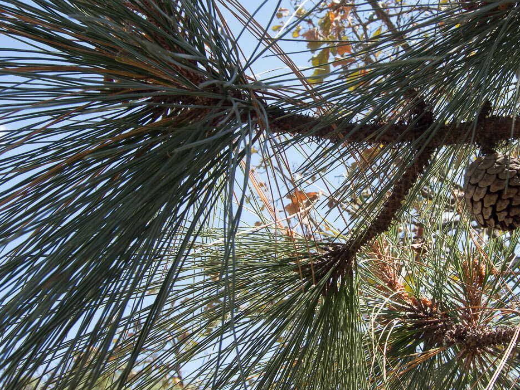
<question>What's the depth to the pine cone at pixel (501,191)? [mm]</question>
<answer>585 mm</answer>
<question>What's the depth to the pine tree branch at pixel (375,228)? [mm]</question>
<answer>628 mm</answer>
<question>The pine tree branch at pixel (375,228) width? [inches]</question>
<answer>0.5 in</answer>
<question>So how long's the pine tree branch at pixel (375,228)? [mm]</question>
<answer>165 mm</answer>
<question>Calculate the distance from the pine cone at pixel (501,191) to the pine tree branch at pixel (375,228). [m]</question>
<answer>0.121 m</answer>
